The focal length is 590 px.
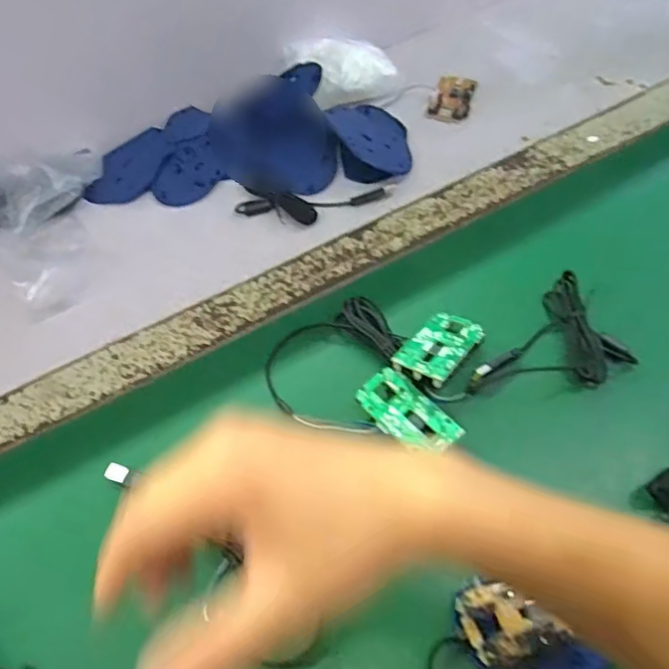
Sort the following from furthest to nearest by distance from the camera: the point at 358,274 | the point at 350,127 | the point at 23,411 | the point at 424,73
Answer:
the point at 424,73
the point at 350,127
the point at 358,274
the point at 23,411

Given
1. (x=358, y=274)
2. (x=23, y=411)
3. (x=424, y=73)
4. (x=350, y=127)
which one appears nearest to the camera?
(x=23, y=411)

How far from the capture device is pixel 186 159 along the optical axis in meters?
0.632

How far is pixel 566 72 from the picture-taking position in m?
0.730

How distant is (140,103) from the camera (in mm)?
771

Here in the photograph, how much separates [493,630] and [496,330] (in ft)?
0.794

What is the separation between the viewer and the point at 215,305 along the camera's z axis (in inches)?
21.21

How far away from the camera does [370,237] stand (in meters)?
0.581

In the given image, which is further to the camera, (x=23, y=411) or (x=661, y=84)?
(x=661, y=84)

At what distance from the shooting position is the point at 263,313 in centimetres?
53.4

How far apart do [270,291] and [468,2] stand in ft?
1.598

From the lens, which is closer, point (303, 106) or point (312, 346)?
point (312, 346)

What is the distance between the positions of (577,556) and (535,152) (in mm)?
504

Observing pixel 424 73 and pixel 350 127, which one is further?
pixel 424 73

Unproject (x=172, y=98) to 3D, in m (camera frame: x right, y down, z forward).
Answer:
(-0.220, -0.319, 0.775)

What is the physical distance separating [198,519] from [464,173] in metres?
0.513

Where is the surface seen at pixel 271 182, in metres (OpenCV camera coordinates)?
(-0.070, -0.166, 0.636)

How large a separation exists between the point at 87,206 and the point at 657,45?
0.717 metres

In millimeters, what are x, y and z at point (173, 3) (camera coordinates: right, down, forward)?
(-194, -398, 686)

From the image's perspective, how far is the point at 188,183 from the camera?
0.627m

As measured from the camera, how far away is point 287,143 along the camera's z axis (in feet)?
2.088

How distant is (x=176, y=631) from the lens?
0.206 m

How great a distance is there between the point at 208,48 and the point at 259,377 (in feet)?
1.554
